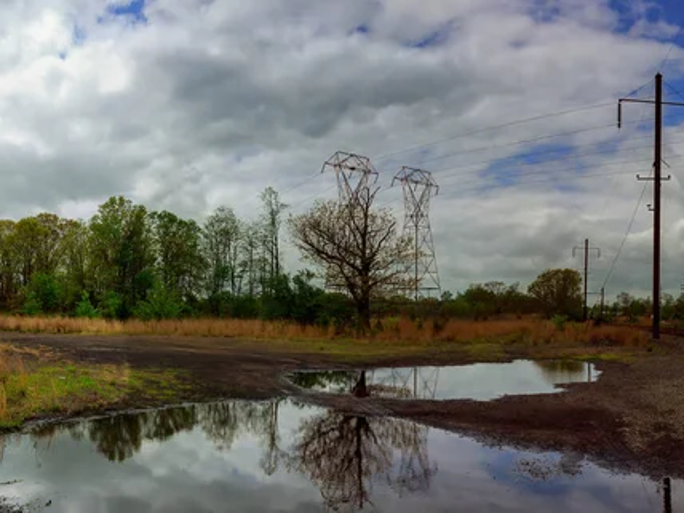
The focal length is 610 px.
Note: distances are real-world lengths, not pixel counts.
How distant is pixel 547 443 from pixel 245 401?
7840mm

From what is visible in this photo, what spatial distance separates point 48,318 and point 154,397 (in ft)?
100.0

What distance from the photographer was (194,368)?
21.1 metres

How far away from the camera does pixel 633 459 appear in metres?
9.78

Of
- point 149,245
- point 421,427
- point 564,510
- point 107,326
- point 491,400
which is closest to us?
point 564,510

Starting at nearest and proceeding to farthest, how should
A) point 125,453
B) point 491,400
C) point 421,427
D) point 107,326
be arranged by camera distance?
1. point 125,453
2. point 421,427
3. point 491,400
4. point 107,326

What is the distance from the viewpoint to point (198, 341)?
112 ft

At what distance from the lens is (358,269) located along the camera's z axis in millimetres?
40815

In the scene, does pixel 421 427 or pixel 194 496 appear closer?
pixel 194 496

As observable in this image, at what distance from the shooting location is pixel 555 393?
16513 millimetres

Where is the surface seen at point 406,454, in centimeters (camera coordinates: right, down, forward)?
(114, 348, 1067)

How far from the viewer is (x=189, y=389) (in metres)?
17.1

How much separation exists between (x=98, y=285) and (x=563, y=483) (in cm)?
5973

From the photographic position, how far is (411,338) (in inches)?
1392

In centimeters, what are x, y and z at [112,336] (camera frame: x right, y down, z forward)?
(-1331, 466, 3637)

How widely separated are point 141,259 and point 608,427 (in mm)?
55826

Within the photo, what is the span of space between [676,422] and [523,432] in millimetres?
3063

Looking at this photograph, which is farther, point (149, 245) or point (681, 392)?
point (149, 245)

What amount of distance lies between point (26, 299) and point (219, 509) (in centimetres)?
5821

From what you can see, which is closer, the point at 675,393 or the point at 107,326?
the point at 675,393

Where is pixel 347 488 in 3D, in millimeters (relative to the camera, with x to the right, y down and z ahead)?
(88, 3381, 8908)

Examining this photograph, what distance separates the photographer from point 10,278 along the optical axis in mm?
71819

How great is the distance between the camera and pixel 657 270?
101ft
